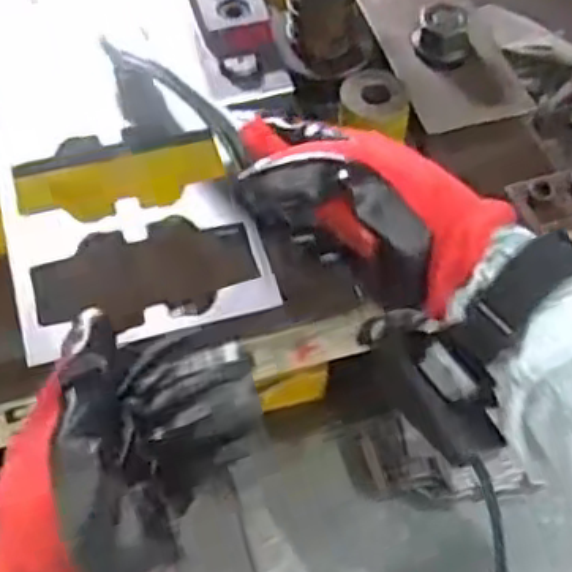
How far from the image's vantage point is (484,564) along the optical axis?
0.597m

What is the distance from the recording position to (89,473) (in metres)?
0.378

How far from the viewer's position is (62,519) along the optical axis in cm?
37.0

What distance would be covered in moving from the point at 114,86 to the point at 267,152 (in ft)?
0.439

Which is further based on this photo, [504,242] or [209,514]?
[209,514]

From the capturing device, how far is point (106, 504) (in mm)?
382

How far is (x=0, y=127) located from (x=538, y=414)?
32.7 centimetres

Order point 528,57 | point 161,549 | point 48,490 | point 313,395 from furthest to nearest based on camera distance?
point 528,57 > point 313,395 > point 161,549 > point 48,490

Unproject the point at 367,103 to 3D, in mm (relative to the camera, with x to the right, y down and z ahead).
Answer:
(46, -101, 517)

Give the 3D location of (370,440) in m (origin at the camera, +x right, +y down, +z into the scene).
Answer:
(0.059, 0.106, 0.631)

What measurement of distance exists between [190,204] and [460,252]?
149mm

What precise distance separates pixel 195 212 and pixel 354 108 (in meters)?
0.113

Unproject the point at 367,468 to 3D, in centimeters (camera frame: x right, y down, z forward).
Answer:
(5.6, 12.5, 62.8)

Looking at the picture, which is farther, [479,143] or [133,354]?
[479,143]

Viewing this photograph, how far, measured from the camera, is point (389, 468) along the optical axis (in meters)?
0.623

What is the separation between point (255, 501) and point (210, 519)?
0.035 m

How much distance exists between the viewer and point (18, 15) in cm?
57.2

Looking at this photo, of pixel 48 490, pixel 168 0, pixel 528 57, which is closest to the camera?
pixel 48 490

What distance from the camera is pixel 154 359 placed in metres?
0.437

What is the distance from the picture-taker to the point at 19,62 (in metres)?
0.551

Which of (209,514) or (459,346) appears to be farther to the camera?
(209,514)

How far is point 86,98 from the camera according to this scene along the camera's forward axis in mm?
534

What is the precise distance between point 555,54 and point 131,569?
58.8cm
